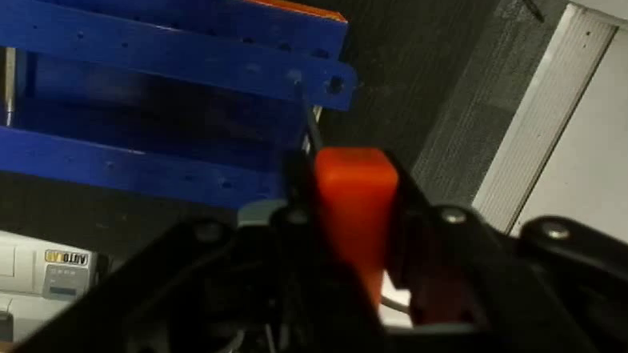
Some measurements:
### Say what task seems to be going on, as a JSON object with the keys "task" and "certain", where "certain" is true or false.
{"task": "holding an orange-red object near a blue metal frame", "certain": false}

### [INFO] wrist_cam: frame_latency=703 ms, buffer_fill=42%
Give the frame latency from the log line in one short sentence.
The frame latency is 703 ms.

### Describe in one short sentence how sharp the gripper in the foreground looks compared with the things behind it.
The gripper in the foreground is blurry, while the things behind it are somewhat sharper.

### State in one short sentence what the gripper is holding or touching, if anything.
The gripper seems to be holding an orange-red object with a blocky end.

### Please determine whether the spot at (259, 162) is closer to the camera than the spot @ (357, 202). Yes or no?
no

